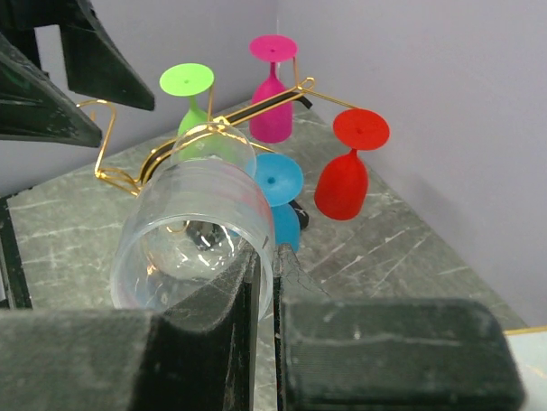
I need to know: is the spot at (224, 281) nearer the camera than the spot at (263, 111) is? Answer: yes
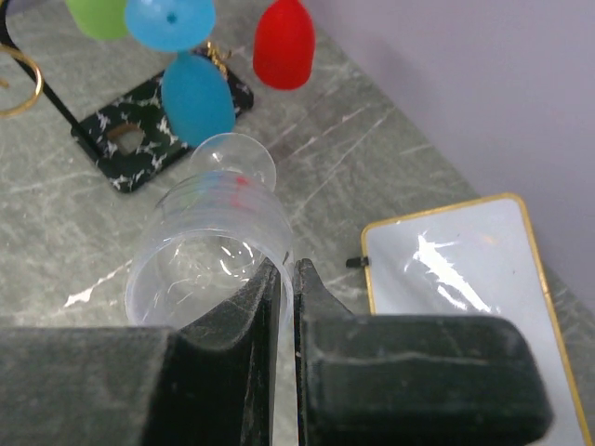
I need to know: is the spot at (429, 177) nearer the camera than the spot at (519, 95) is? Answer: no
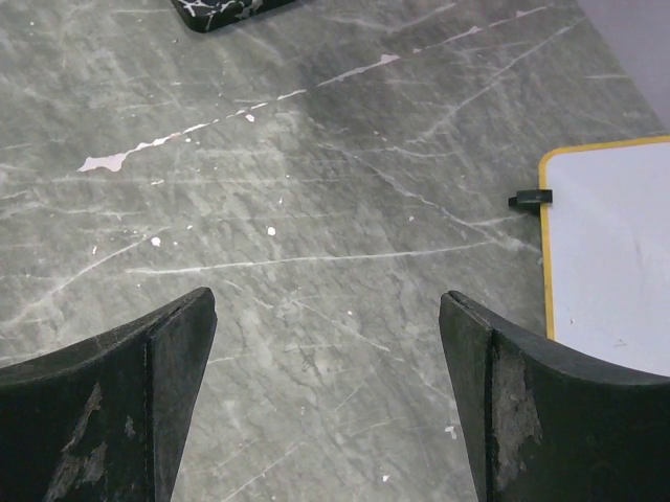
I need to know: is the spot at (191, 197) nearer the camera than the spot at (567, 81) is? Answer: yes
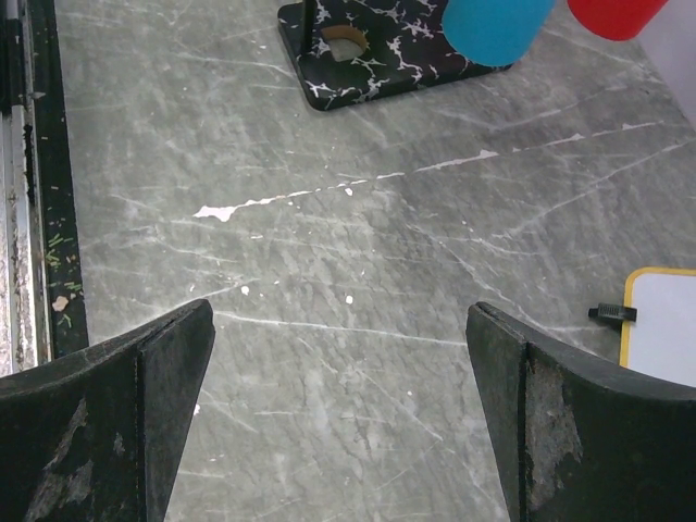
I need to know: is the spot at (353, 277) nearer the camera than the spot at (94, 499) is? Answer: no
